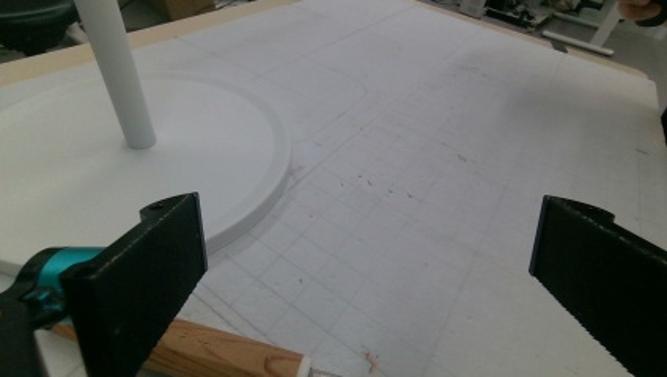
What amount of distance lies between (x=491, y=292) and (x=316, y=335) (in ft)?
0.342

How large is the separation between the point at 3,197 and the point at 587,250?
265 mm

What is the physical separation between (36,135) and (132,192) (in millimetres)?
90

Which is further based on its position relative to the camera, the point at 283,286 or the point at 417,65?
the point at 417,65

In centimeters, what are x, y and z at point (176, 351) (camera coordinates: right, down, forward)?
(-6.3, 6.6, 13.7)

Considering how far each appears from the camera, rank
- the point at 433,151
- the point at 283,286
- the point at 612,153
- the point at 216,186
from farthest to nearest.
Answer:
the point at 612,153 → the point at 433,151 → the point at 216,186 → the point at 283,286

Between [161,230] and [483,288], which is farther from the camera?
[483,288]

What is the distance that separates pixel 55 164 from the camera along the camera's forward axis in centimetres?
21.1

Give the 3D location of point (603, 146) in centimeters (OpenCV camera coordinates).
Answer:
(26.5, -4.1, 33.3)

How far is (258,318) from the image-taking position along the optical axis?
169 millimetres

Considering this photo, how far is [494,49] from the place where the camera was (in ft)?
1.628

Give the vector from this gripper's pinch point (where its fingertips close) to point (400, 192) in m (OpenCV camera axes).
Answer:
(0.038, -0.005, 0.134)

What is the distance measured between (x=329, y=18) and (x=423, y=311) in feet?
1.488

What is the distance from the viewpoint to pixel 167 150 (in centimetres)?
23.4

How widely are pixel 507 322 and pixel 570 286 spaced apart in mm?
122

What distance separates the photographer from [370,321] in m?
0.175

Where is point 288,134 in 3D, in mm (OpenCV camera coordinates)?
(-35, -42, 267)

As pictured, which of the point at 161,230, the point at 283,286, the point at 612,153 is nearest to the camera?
the point at 161,230

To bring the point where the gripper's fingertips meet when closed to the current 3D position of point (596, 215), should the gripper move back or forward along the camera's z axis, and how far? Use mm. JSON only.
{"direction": "back", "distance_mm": 37}

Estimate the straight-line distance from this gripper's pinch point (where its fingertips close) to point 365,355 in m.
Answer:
0.087

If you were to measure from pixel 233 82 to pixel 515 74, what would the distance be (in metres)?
0.351

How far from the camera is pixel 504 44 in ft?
1.697

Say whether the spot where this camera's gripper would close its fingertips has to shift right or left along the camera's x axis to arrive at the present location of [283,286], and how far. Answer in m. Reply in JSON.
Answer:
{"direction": "left", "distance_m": 0.036}

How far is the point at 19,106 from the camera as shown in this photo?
0.808 ft

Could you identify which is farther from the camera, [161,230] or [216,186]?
[216,186]

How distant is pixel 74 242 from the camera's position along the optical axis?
17.4cm

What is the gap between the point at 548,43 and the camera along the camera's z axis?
0.581 m
